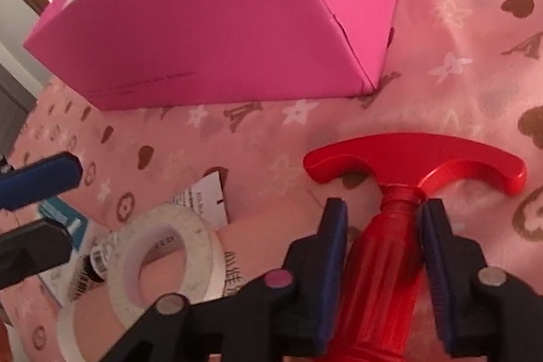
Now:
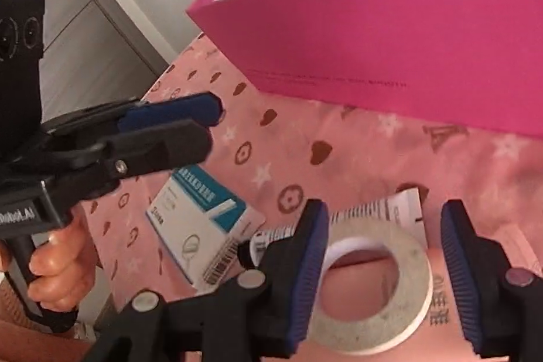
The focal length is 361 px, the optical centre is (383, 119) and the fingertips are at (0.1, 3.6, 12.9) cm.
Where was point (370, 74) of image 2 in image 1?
[166, 70]
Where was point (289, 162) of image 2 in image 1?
[123, 172]
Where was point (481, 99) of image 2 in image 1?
[262, 71]
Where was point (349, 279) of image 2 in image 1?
[159, 270]
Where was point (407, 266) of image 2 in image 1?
[194, 247]
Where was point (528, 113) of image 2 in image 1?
[309, 74]
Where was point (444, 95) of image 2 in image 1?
[227, 71]
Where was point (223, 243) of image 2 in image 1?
[77, 262]
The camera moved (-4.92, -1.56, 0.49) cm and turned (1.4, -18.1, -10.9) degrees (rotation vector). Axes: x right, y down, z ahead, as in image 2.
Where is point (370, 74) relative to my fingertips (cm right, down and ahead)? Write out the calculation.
Same point in image 1: (166, 70)
Lens distortion: too large to triangulate
Depth ≈ 20.2 cm
Right of the camera = (x - centre x) × depth / focal length = (370 - 383) × 20.2 / 361 = -0.7 cm
Down from the camera = (y - centre y) × depth / focal length = (74 - 119) × 20.2 / 361 = -2.5 cm
Offset = (right, down, depth) - fingertips = (-0.7, -2.5, 20.2) - (0.1, 3.6, 12.9) = (-0.8, -6.1, 7.3) cm
Between the fingers? no
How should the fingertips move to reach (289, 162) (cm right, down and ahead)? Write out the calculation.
Same point in image 1: (123, 172)
Lens distortion: too large to triangulate
Depth ≈ 24.2 cm
Right of the camera ≈ -6.5 cm
Down from the camera ≈ 3.0 cm
Offset = (right, down, depth) - fingertips = (-6.5, 3.0, 24.2) - (0.1, 3.6, 12.9) = (-6.6, -0.6, 11.3) cm
Between the fingers? no
